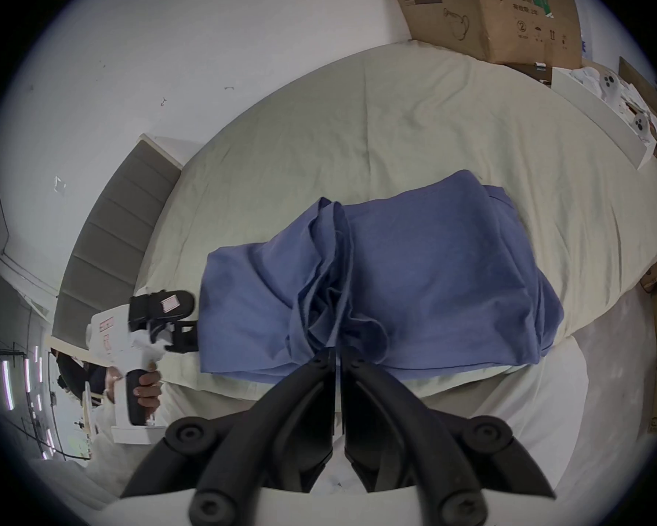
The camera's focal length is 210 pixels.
> Give me the range from the camera to the point at (388,247). (Unit: cm) Number only.
20.3
> How distant is the point at (209,229) from the point at (254,118), in cm? Number only.
56.4
> I need to know which is nearer the camera, the point at (347,88) or the point at (463,266).
point at (463,266)
